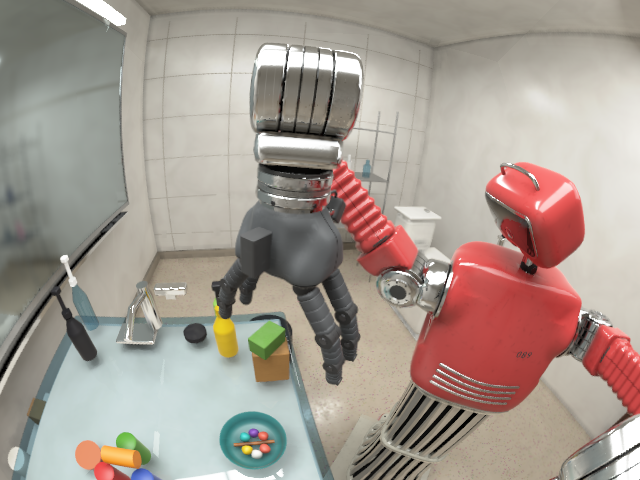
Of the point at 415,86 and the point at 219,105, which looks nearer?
the point at 219,105

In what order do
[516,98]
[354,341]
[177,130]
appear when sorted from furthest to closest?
[177,130] → [516,98] → [354,341]

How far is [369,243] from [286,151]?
1.145 feet

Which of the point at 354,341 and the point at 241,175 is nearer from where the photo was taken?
the point at 354,341

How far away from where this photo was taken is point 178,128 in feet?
7.163

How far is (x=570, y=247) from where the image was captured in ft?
0.890

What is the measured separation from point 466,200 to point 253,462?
8.888 ft

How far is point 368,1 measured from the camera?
5.170ft

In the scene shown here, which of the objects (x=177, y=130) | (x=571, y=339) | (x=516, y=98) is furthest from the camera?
(x=177, y=130)

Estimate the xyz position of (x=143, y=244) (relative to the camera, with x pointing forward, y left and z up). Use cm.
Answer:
(223.8, 177.3, -4.5)

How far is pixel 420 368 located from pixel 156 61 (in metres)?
3.010

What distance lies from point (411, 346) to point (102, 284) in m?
2.356

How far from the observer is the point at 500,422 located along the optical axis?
3.849 feet

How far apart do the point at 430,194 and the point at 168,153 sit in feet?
9.702

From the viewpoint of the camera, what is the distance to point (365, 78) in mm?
2443

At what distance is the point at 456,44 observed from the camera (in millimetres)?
2067

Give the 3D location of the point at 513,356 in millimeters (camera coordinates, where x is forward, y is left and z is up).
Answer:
(383, -379, -228)

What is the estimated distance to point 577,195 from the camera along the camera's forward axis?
244 mm

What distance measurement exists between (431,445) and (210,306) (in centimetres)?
200.6

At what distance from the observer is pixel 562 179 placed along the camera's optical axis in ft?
0.857

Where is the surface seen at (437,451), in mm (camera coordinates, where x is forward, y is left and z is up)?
(577, -367, -660)

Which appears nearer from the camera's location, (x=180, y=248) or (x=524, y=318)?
(x=524, y=318)

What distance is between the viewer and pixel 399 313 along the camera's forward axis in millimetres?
2228
